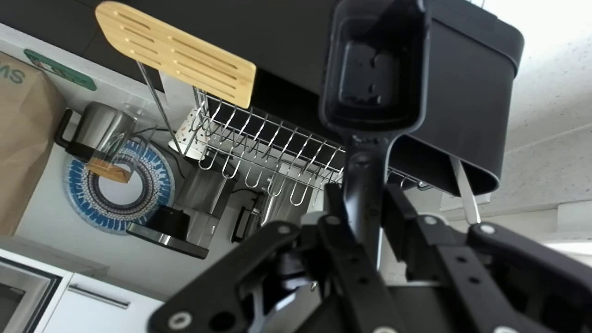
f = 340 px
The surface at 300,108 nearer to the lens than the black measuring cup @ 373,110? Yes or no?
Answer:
no
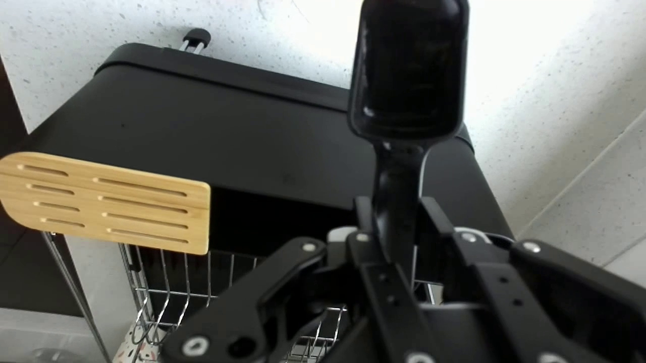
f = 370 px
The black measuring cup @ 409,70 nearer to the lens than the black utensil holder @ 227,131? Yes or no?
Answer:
yes
